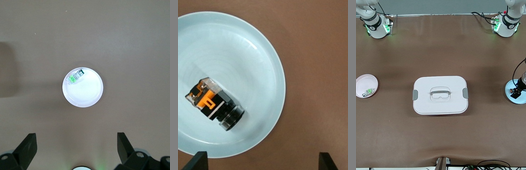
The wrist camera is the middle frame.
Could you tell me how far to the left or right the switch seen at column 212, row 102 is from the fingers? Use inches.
My estimate is 2.5 inches to the left.
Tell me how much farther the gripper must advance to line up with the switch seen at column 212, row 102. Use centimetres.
6.1 centimetres.
